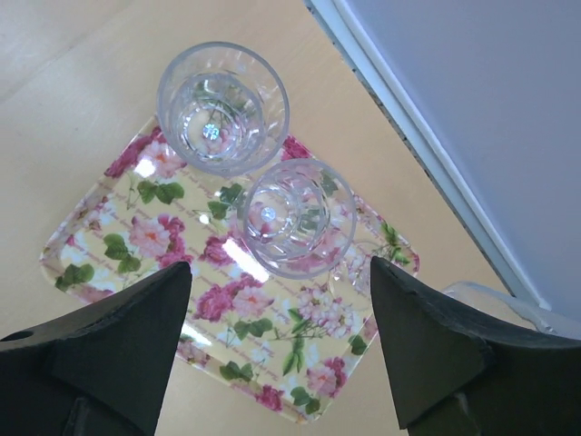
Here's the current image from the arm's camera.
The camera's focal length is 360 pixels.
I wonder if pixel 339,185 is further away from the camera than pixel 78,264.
yes
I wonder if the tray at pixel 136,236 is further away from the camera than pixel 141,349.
yes
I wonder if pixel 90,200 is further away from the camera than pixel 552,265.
no
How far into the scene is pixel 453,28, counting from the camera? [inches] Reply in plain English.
11.3 inches.
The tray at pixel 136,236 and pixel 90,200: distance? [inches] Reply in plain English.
Roughly 1.8 inches in a straight line.
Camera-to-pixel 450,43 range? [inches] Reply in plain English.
Around 11.7 inches.
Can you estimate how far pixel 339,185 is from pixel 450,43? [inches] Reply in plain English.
approx 6.0 inches
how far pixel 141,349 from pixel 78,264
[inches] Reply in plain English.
Roughly 8.9 inches in a straight line.
